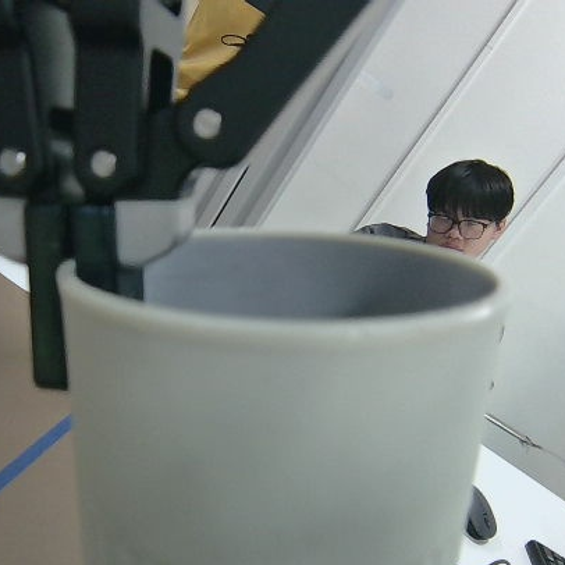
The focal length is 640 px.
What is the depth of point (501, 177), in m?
1.545
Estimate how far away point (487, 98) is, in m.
2.126
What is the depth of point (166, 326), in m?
0.076
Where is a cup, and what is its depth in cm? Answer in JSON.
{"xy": [277, 414], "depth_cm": 7.6}
